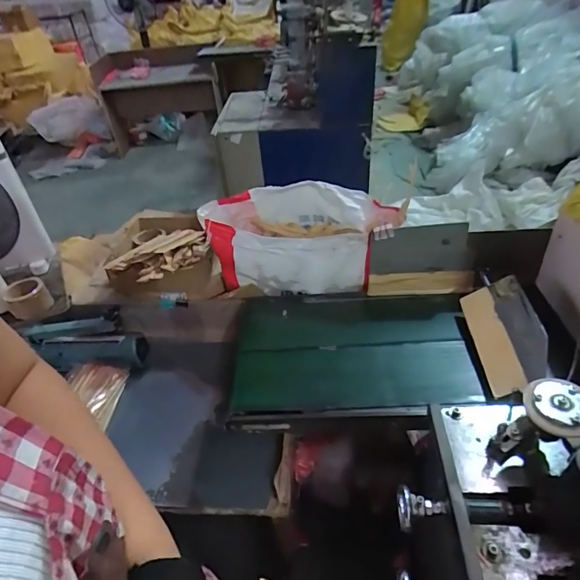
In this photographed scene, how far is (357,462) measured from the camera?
3.338ft

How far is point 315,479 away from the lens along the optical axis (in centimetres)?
92.2

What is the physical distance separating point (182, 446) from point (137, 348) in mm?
275

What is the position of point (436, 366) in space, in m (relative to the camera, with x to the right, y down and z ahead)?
(0.280, 0.147, 0.805)

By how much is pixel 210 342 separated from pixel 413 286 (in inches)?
21.28

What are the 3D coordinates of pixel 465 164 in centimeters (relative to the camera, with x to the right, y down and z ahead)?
(88.1, -63.2, 211.1)

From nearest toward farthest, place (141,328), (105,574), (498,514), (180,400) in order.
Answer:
(105,574), (498,514), (180,400), (141,328)

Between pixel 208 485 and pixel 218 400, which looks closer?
pixel 208 485

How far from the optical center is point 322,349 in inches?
34.06

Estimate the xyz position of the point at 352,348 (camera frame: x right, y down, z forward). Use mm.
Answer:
(128, 119, 855)

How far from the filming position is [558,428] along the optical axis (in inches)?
22.22

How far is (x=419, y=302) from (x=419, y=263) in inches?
3.47

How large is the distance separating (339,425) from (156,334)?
0.597 m

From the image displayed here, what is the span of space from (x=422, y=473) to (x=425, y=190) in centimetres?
174.2

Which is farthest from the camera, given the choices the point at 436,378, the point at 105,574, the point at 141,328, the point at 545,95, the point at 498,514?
the point at 545,95

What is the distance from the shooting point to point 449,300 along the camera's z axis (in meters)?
0.941

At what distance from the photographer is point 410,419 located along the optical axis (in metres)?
0.732

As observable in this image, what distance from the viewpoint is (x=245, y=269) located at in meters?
1.009

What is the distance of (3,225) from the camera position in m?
1.119

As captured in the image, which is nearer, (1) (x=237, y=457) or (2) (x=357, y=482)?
(1) (x=237, y=457)

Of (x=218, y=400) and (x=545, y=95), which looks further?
(x=545, y=95)

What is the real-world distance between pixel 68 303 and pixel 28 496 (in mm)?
1021

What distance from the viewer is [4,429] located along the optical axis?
0.185m
